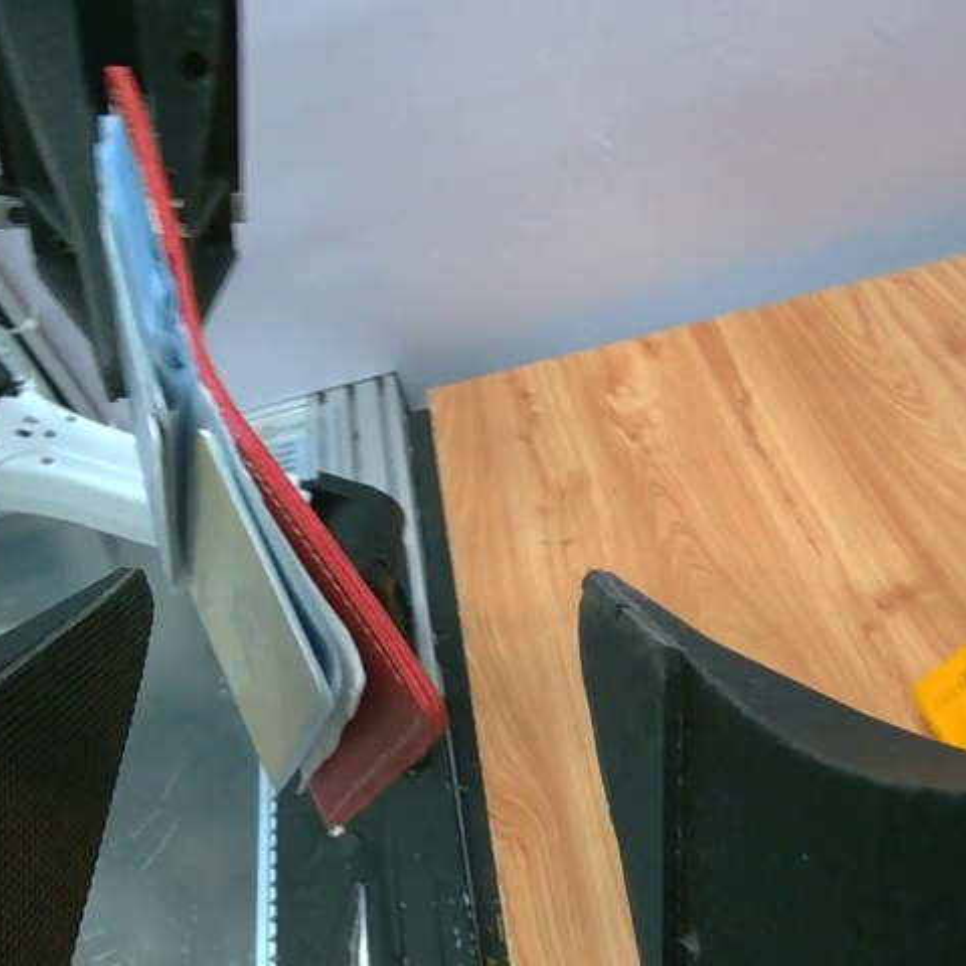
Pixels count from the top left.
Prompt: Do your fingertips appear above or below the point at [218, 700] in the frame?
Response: The fingertips appear above the point at [218, 700] in the frame.

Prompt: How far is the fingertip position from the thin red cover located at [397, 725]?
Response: Around 0.023 m to the thin red cover located at [397, 725].

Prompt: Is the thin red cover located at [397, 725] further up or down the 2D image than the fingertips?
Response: In the 2D image, the thin red cover located at [397, 725] appears further down.

